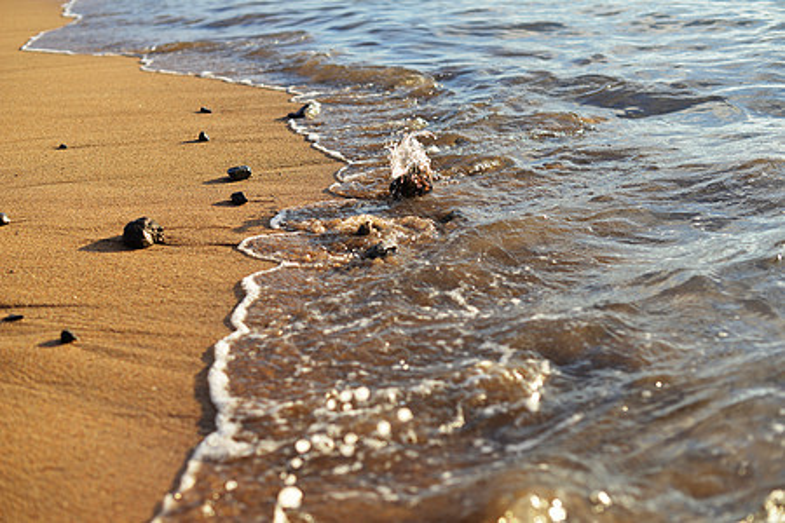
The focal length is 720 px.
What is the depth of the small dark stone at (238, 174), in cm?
477.3
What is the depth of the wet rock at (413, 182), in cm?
440.2
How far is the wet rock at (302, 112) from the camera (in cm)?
648.4
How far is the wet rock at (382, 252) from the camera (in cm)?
357.2
